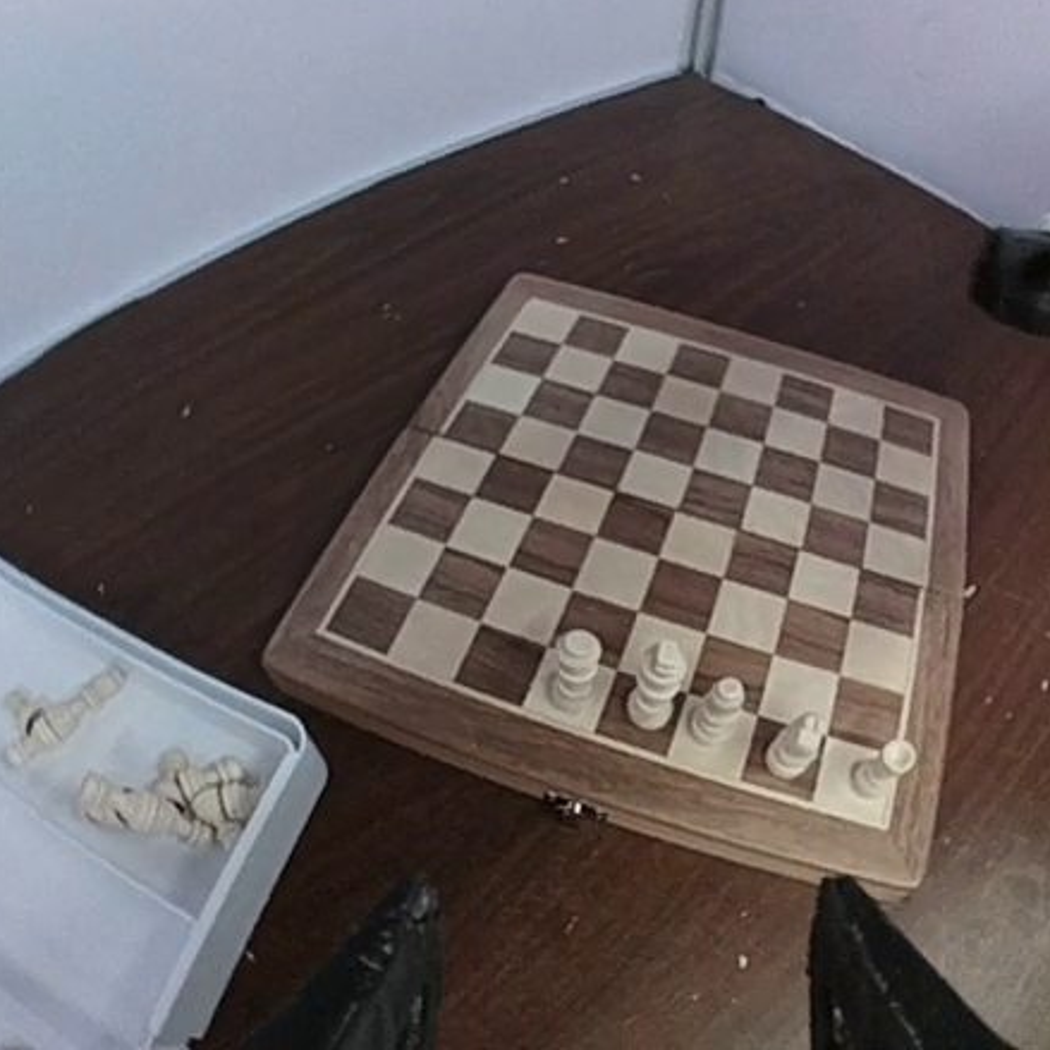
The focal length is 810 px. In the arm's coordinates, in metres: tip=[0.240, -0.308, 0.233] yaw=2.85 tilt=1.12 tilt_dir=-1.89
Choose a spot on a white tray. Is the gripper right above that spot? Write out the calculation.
White tray: at (49, 931)
Where the gripper would land: (586, 1015)
Offset right in the picture ≈ -0.227 m
Offset up in the picture ≈ -0.001 m
Picture right, in the arm's axes = (cos(yaw), sin(yaw)) = (cos(2.85), sin(2.85)) = (-0.958, 0.287)
Picture up, in the arm's axes = (-sin(yaw), cos(yaw)) = (-0.287, -0.958)
Move = offset right × picture right + offset up × picture up = -0.227 × (-0.958, 0.287) + (-0.001) × (-0.287, -0.958) = (0.218, -0.064) m
Target = tip + move = (0.240, -0.308) + (0.218, -0.064) = (0.458, -0.372) m
Distance to move = √(0.218² + (-0.064)²) = 0.227 m
Lined up (within 0.02 m)? 0.227 ≥ 0.02, so no
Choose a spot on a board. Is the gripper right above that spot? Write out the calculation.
Board: at (623, 469)
Where the gripper would land: (586, 1015)
Offset right in the picture ≈ 0.009 m
Offset up in the picture ≈ 0.245 m
Picture right, in the arm's axes = (cos(yaw), sin(yaw)) = (cos(2.85), sin(2.85)) = (-0.958, 0.287)
Picture up, in the arm's axes = (-sin(yaw), cos(yaw)) = (-0.287, -0.958)
Move = offset right × picture right + offset up × picture up = 0.009 × (-0.958, 0.287) + 0.245 × (-0.287, -0.958) = (-0.079, -0.232) m
Target = tip + move = (0.240, -0.308) + (-0.079, -0.232) = (0.161, -0.540) m
Distance to move = √((-0.079)² + (-0.232)²) = 0.245 m
Lined up (within 0.02 m)? 0.245 ≥ 0.02, so no
